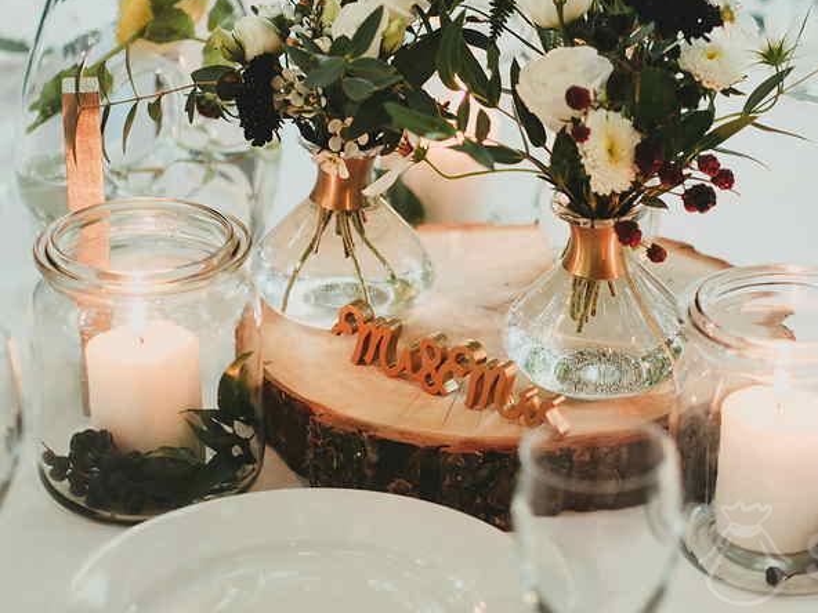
The bulbous glass vase at x=594, y=319: how wide in mm? Reply in plain English.
Answer:
Close to 91 millimeters.
i need the depth for the wooden tree slice
In mm, please. Reply in plain English.
Answer:
1048 millimeters, roughly.
